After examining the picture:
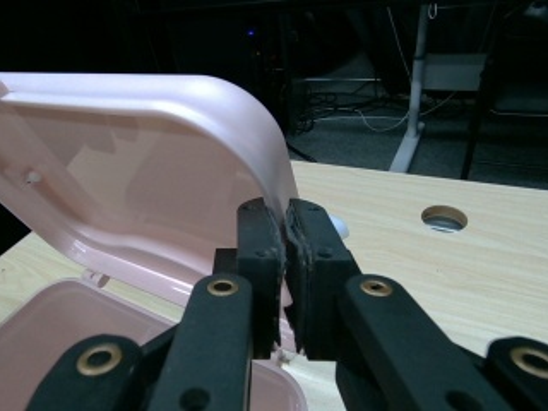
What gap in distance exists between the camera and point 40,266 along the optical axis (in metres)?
0.48

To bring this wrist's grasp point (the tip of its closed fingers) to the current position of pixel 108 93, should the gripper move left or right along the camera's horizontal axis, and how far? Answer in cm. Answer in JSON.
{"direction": "left", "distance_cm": 5.6}

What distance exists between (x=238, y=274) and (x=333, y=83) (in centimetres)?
230.4

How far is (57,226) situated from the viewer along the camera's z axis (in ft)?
0.83

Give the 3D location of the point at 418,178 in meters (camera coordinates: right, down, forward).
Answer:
(0.197, -0.036, 0.524)

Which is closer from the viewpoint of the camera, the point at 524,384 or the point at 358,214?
the point at 524,384

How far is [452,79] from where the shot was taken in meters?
1.50

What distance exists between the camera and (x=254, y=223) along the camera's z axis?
0.09 metres

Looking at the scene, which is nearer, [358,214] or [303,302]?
[303,302]

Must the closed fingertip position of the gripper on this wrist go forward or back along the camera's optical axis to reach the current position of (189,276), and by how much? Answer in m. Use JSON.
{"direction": "forward", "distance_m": 0.125}

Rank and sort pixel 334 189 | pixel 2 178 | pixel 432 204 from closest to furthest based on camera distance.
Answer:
pixel 2 178 < pixel 432 204 < pixel 334 189

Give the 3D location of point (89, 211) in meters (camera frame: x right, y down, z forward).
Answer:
(-0.126, 0.004, 0.245)

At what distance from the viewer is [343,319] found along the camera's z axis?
0.07m

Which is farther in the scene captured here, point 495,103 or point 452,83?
point 452,83

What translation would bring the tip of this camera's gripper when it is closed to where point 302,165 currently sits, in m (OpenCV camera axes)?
(0.043, -0.069, 0.476)

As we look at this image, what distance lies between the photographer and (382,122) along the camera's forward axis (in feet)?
6.29

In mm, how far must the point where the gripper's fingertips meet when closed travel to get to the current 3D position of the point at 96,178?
146

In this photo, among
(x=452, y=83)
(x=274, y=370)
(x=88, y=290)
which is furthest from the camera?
(x=452, y=83)

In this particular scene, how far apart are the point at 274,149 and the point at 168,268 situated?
0.16 m

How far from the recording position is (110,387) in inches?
1.90

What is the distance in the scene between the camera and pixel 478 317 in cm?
34.9

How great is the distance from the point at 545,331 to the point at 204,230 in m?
0.31

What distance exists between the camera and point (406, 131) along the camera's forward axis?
178.6 cm

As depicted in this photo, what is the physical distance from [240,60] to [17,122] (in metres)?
1.46

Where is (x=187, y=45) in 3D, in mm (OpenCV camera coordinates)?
(-363, -673, 1536)

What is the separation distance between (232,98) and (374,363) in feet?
0.25

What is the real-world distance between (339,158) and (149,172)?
62.09 inches
